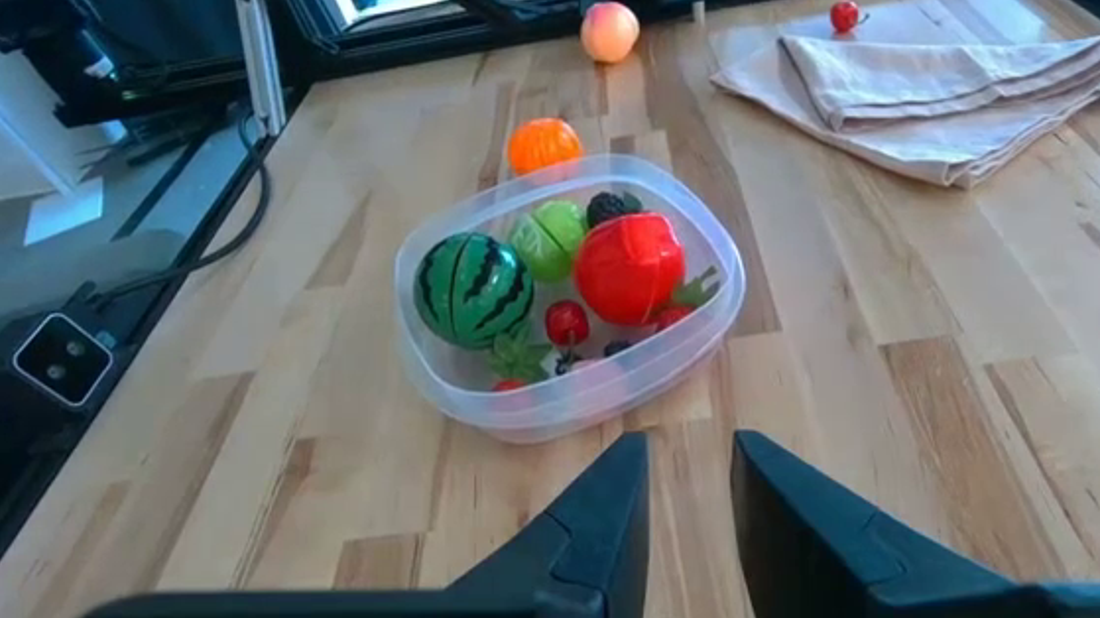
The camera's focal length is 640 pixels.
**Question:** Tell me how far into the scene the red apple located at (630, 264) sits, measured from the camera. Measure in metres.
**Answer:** 0.30 metres

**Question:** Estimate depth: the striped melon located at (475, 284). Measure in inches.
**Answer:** 12 inches

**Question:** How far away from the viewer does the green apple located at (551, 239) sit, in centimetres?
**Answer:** 33 centimetres

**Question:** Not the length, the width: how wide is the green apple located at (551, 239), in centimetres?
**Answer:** 3 centimetres

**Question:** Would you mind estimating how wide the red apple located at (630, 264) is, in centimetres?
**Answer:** 6 centimetres

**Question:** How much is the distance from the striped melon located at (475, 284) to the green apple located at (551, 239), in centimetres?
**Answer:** 5 centimetres

